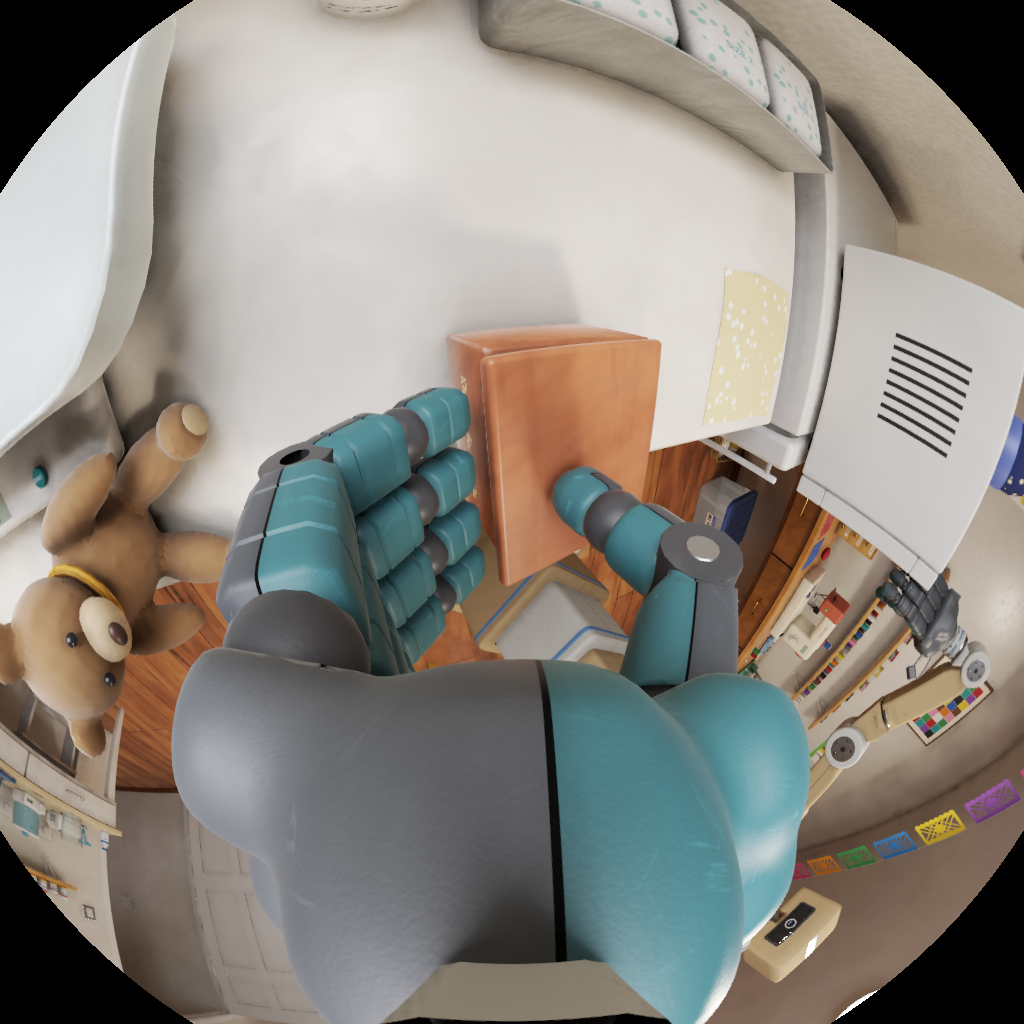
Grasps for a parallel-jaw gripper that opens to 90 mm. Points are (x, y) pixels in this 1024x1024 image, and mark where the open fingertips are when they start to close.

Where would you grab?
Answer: [[173, 374], [215, 468]]

